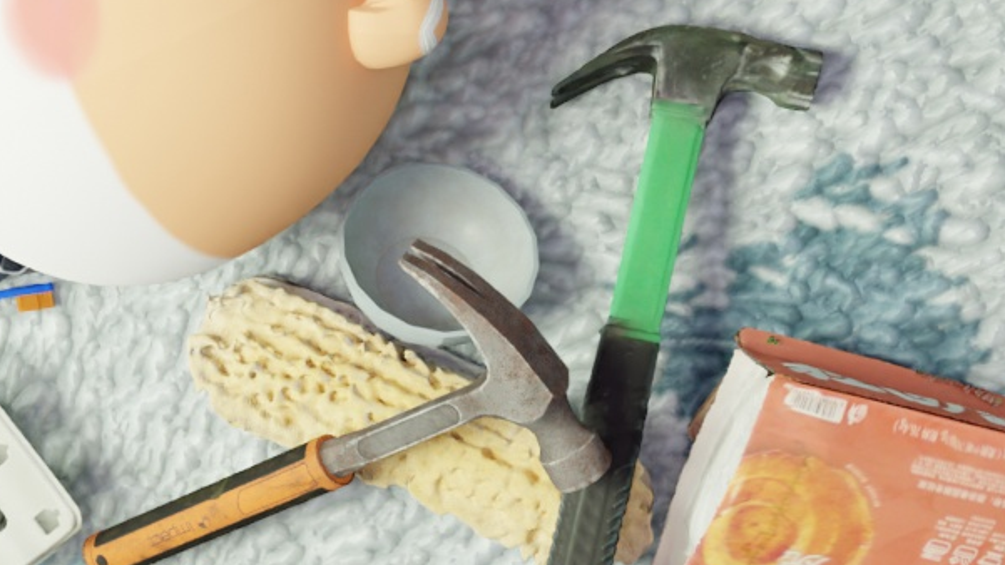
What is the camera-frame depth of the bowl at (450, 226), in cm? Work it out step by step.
Opposite edges: (342, 254), (539, 254)
Actual size parallel to the image plane ≈ 10.5 cm
Size in pixels = 539 - 342 = 197 px
Focal length ≈ 1530 px
Depth = focal length × actual size / size in pixels = 1530 × 10.5 / 197 = 81.5 cm
